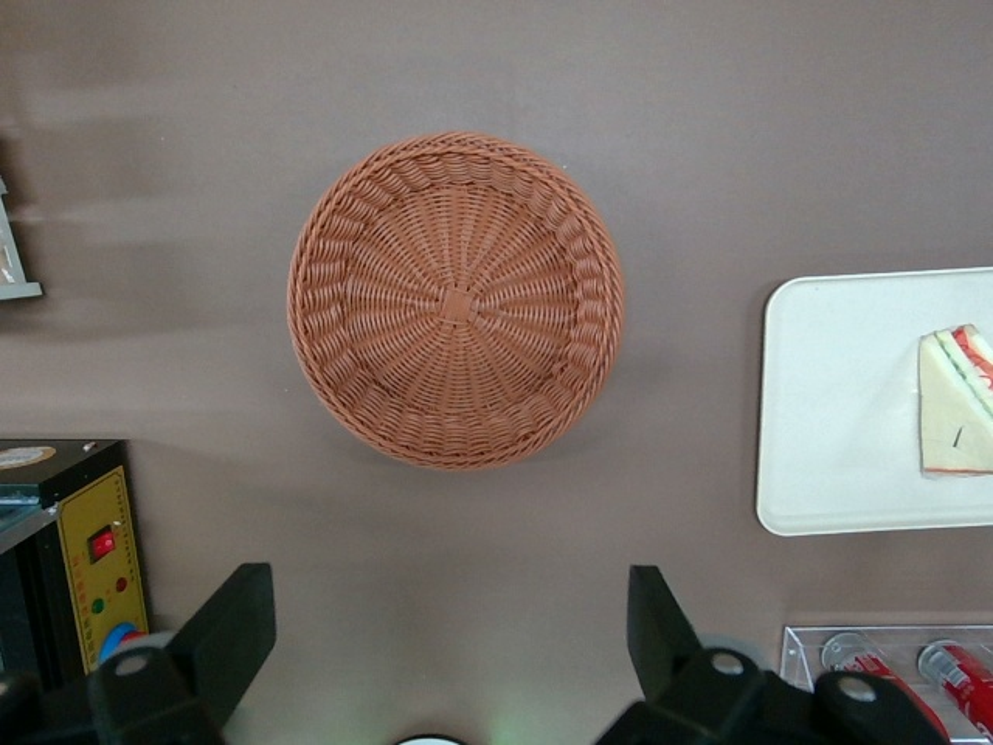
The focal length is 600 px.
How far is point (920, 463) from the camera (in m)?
0.608
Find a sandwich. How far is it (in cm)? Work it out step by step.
Pixel: (956, 356)
Edges: (955, 328), (955, 474)
Size in the image = 474 − 328 = 146 px
Real size ≈ 13.8 cm
Distance = focal length × real size ÷ size in the image = 600 × 13.8 ÷ 146 = 56.7 cm
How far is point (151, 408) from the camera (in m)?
0.604
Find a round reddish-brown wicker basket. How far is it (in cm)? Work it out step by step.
Pixel: (456, 291)
Edges: (456, 132), (456, 469)
Size in the image = 469 − 132 = 337 px
Real size ≈ 29.2 cm
Distance = focal length × real size ÷ size in the image = 600 × 29.2 ÷ 337 = 52.0 cm
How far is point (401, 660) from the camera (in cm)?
66.9
